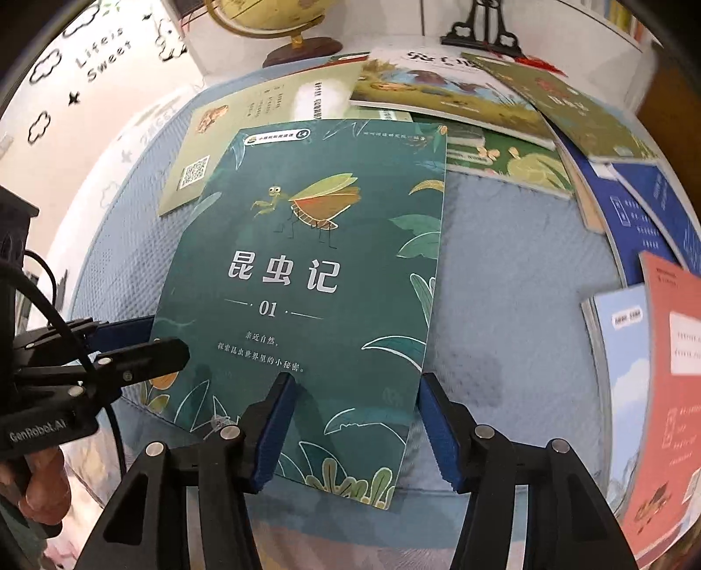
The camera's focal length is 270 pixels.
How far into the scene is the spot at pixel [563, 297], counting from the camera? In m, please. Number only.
0.114
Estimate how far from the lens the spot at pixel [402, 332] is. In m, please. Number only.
0.117
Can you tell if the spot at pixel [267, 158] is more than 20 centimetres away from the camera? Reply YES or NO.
NO
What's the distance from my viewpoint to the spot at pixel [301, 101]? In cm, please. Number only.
18.6
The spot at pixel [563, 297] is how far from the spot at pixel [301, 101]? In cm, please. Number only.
25.0
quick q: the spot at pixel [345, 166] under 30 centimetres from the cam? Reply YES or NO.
YES
